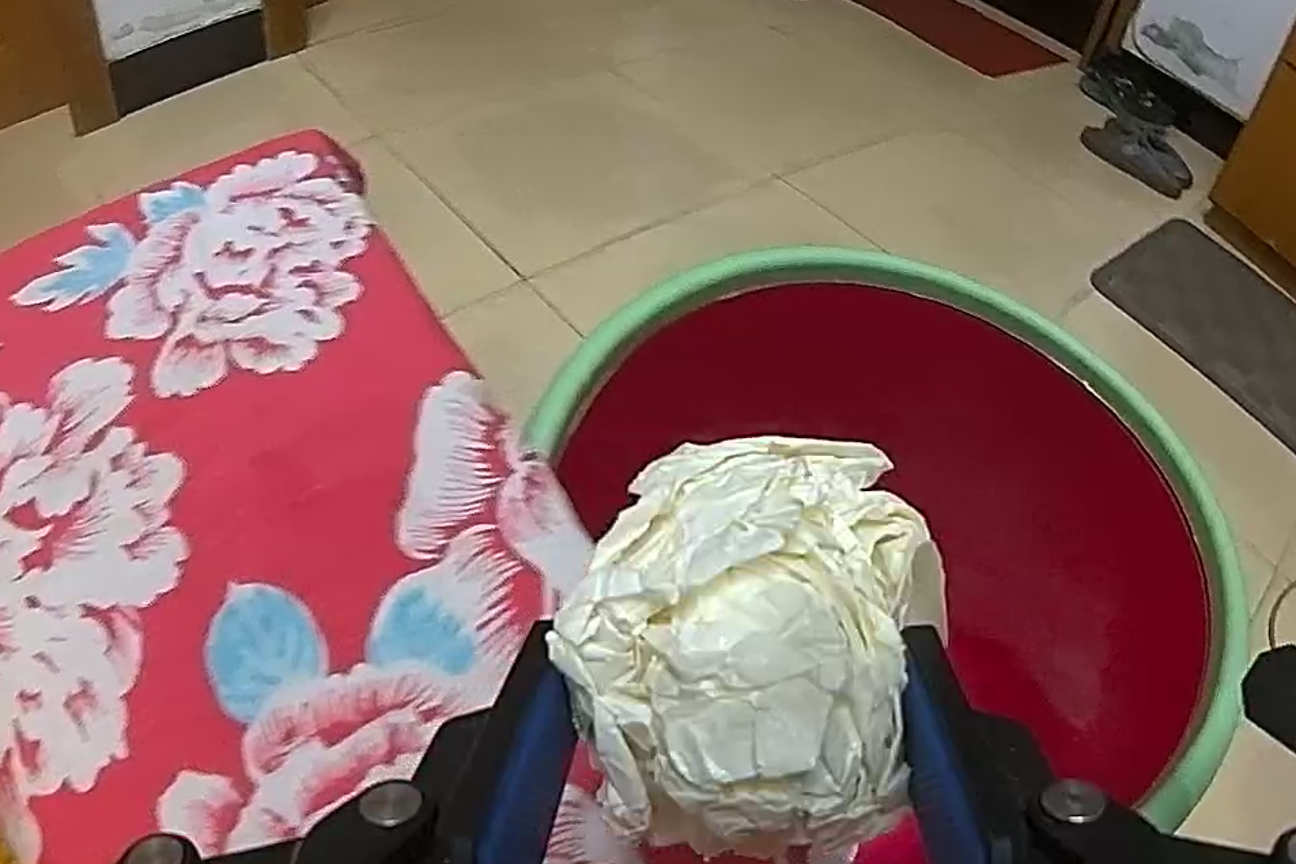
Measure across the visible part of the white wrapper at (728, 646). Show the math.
Actual size ≈ 4.4 cm
Edge pixels: (550, 646), (902, 646)
Size in the image = 902 - 550 = 352 px
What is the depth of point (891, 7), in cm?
212.6
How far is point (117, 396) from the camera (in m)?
0.214
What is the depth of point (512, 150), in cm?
132.9
